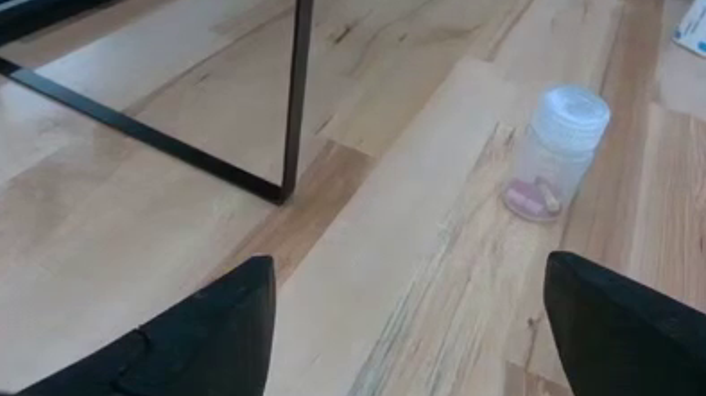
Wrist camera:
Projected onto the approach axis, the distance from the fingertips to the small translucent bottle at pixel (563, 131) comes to 0.156 m.
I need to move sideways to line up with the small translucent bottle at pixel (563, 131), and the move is 0.082 m to the right.
